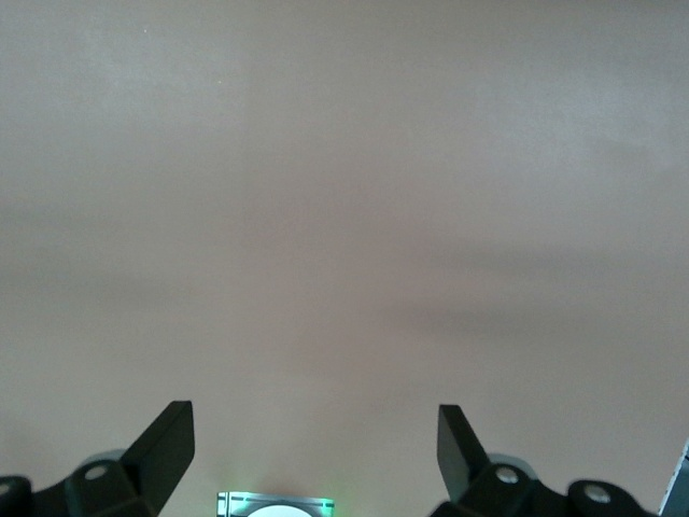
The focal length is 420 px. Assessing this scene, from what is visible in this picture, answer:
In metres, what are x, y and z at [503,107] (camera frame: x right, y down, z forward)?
(0.204, -0.200, 0.543)

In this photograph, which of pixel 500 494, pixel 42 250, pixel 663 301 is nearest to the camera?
pixel 500 494

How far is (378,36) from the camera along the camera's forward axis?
51.5cm

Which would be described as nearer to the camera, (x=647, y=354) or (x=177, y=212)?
(x=177, y=212)

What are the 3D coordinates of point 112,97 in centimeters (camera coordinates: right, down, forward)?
(-29.9, -20.7, 52.5)

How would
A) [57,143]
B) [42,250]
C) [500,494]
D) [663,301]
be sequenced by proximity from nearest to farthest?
[500,494] → [57,143] → [42,250] → [663,301]

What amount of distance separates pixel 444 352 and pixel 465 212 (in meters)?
0.22

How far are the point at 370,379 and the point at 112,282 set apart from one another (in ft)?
1.33

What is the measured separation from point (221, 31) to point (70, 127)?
232mm

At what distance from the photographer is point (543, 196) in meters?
0.58

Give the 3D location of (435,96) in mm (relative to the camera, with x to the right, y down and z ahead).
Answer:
(114, -212, 537)

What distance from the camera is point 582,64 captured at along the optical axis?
1.742ft

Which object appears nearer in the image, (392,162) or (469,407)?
(392,162)

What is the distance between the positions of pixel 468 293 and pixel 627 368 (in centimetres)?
29.6

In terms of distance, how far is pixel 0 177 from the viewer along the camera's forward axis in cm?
54.9

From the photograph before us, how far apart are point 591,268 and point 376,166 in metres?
0.35

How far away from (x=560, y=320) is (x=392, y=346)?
0.26 metres

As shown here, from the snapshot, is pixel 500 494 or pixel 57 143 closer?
pixel 500 494

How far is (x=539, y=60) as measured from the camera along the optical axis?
1.734 ft

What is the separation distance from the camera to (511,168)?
1.855ft

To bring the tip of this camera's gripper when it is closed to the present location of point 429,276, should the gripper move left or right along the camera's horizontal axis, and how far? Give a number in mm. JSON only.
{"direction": "right", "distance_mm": 129}

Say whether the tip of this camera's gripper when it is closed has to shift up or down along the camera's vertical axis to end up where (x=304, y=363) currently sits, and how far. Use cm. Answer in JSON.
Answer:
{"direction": "down", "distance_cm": 9.8}

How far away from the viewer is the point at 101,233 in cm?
57.3

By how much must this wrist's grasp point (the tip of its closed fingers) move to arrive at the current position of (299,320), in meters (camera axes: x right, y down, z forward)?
(-0.059, 0.029, 0.453)

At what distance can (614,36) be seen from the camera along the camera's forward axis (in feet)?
1.72

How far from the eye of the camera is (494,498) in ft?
0.31

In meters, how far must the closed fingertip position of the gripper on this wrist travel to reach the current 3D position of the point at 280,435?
0.56
